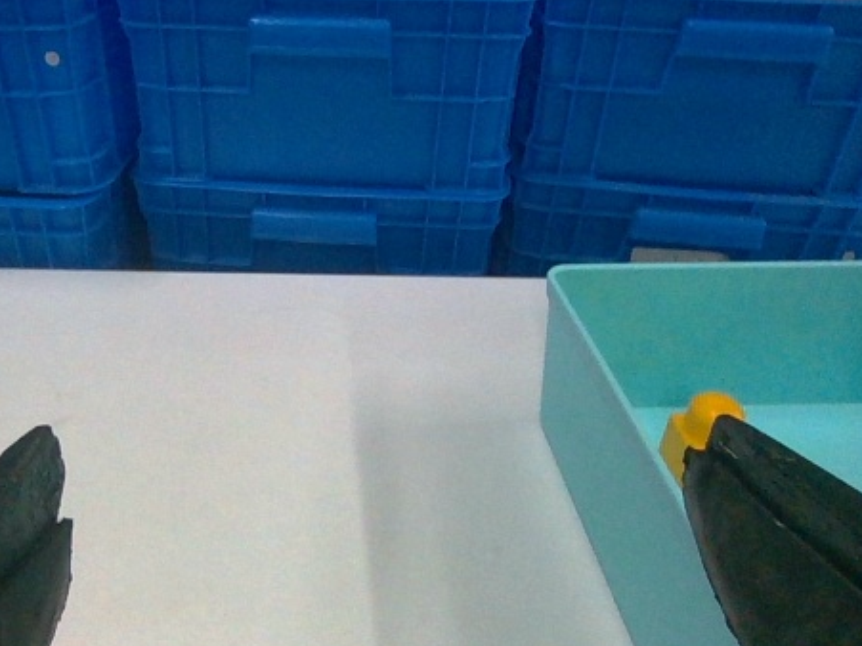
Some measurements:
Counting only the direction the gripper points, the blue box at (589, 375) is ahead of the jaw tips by 0.22 meters.
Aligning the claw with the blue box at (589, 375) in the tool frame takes 0.12 meters right and 0.17 meters down.
